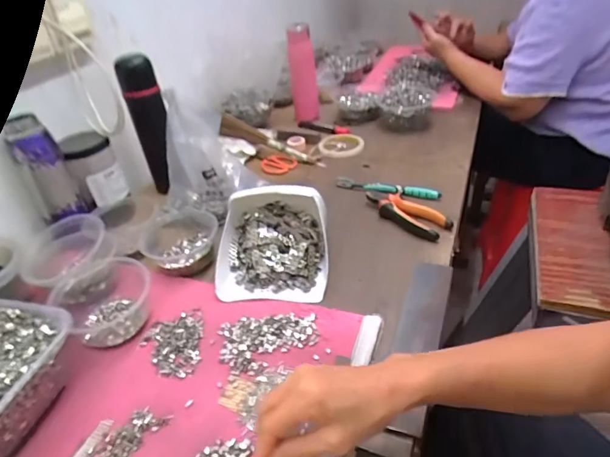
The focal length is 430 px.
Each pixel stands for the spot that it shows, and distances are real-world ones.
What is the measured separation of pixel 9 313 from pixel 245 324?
0.866 ft

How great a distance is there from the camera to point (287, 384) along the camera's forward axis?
13.28 inches

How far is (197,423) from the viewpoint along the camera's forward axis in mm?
425

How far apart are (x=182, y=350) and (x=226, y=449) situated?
5.32 inches

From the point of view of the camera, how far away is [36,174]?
2.074 feet

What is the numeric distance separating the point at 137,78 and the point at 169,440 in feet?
1.875

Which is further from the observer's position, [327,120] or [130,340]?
[327,120]

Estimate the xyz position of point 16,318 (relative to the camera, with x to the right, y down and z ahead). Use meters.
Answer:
(-0.322, 0.101, 0.476)

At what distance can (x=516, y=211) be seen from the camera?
4.416 feet

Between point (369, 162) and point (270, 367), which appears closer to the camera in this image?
point (270, 367)

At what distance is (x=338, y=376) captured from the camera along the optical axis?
338mm

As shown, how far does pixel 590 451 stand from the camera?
51.5 cm

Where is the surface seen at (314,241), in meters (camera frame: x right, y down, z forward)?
(0.013, 0.019, 0.609)

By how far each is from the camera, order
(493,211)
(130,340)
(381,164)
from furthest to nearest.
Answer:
(493,211)
(381,164)
(130,340)

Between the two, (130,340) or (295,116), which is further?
(295,116)

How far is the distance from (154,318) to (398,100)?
2.394 feet

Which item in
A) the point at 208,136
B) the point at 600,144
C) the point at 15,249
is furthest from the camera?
the point at 600,144

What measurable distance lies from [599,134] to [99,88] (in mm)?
1115

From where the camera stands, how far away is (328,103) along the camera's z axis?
3.626ft

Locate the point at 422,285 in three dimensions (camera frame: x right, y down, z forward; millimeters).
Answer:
(150, 73, 544)

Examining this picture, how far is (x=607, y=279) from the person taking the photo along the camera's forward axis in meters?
0.580

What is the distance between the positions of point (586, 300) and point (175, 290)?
0.546 meters

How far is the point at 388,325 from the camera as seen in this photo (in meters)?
0.512
